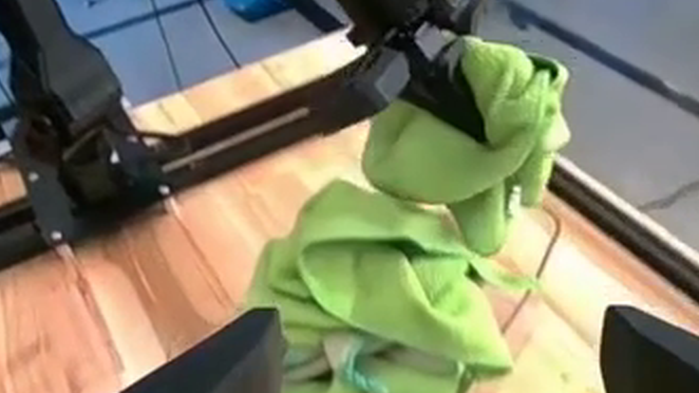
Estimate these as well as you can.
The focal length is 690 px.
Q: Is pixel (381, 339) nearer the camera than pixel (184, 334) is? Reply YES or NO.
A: YES
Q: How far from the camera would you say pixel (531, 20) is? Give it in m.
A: From the viewpoint of this photo, pixel (531, 20) is 2.640 m away.
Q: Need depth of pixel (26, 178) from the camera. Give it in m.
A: Measured from the camera, pixel (26, 178) is 0.719 m away.
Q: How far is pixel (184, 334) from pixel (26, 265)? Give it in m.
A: The segment joining pixel (184, 334) and pixel (26, 265) has a length of 0.197 m.
